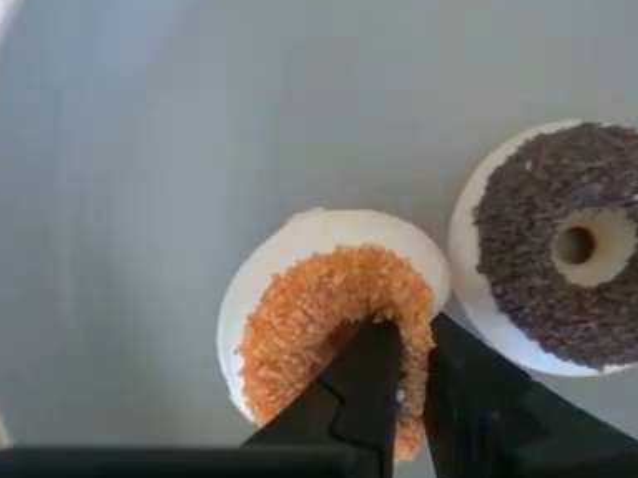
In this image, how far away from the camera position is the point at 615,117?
112mm

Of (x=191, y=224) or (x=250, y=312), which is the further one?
(x=191, y=224)

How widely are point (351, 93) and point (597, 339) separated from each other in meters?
0.07

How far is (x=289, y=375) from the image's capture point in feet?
0.31

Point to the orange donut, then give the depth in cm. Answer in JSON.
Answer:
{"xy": [318, 331], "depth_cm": 9.4}

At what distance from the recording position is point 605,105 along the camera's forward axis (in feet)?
0.37

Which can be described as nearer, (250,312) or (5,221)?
(250,312)

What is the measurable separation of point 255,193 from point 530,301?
64 mm

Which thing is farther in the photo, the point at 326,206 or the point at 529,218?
the point at 326,206

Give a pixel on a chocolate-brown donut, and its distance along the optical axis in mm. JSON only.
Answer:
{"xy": [590, 264], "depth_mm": 98}

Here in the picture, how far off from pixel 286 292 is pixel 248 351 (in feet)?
0.04

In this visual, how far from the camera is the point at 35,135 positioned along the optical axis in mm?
119

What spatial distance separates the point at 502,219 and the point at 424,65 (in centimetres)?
4.1

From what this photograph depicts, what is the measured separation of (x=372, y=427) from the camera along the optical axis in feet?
0.21

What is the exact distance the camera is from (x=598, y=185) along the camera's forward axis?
9.6 cm

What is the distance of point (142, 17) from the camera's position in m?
0.12

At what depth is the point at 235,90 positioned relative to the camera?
0.405 feet

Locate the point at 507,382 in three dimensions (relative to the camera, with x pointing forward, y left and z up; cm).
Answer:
(7.1, -2.6, -2.0)

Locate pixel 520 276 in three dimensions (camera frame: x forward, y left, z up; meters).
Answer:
(0.097, -0.038, -0.007)
